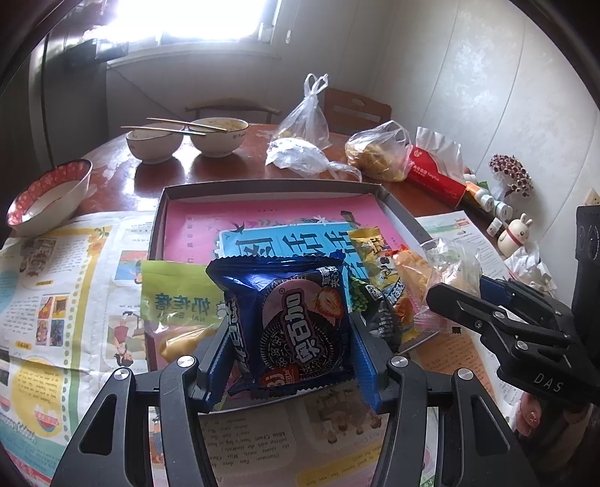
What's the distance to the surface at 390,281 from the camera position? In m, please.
0.190 meters
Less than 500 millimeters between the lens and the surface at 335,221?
yes
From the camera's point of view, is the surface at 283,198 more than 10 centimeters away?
yes
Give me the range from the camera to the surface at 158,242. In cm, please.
18.5 centimeters
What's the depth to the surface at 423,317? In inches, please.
5.4 inches
